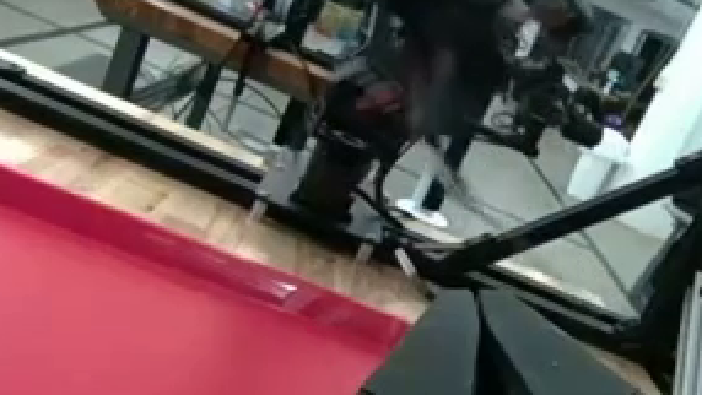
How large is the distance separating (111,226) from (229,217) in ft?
0.501

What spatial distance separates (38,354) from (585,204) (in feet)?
1.707

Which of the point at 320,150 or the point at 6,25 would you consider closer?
the point at 320,150

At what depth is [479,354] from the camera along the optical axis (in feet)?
0.279

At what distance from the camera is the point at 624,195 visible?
756 millimetres

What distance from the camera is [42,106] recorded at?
29.87 inches

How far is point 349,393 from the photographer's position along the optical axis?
525 mm

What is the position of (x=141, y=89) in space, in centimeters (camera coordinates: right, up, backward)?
(-53.5, 27.8, -208.6)

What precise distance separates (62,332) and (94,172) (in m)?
0.262

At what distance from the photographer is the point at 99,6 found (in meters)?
1.741

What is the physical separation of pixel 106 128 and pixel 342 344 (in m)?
0.337

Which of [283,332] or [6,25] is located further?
[6,25]

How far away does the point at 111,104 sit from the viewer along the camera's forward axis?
0.845 metres

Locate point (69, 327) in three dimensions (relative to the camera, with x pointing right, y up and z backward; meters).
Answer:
(-0.162, -0.075, -0.474)

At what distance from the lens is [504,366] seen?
0.084 metres

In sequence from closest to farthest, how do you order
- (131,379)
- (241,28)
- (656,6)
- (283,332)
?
(131,379), (283,332), (241,28), (656,6)

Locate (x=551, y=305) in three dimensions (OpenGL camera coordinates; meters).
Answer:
(0.207, -0.112, -0.810)

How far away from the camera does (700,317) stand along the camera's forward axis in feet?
2.459

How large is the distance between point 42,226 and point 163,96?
172.6cm

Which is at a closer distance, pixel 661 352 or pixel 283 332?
pixel 283 332

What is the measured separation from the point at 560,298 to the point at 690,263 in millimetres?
138

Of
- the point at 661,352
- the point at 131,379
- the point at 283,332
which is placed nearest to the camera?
the point at 131,379

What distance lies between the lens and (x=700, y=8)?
4730mm
